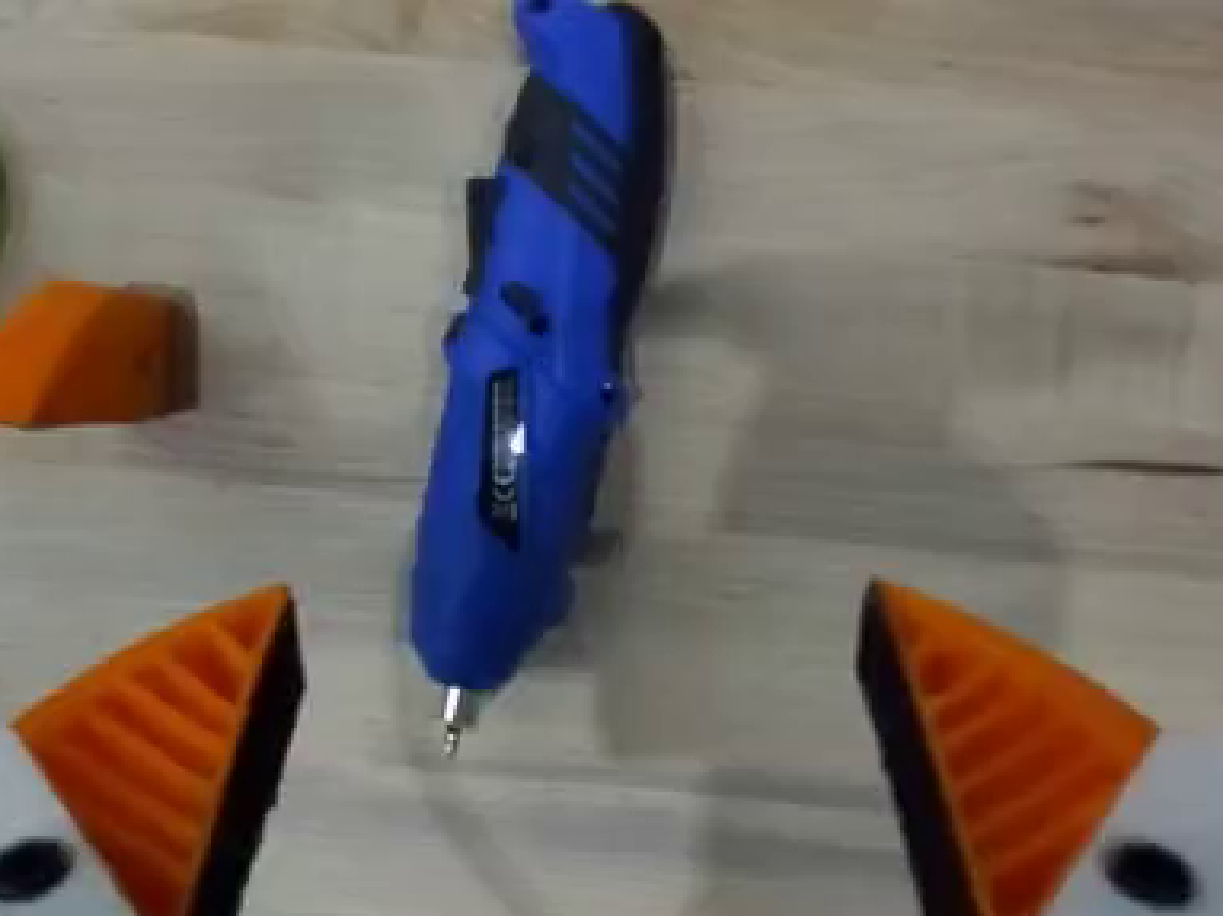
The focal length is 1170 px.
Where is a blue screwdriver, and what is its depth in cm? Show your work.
Position in the image: (566, 205)
Edges: (447, 366), (630, 393)
Size in pixels = sqrt((630 - 447)^2 + (393 - 366)^2) = 185 px
Actual size ≈ 5.4 cm
Distance = focal length * actual size / size in pixels = 1170 * 5.4 / 185 = 34.2 cm
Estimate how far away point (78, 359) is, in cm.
31.0
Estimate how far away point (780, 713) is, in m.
0.38
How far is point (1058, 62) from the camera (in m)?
0.35
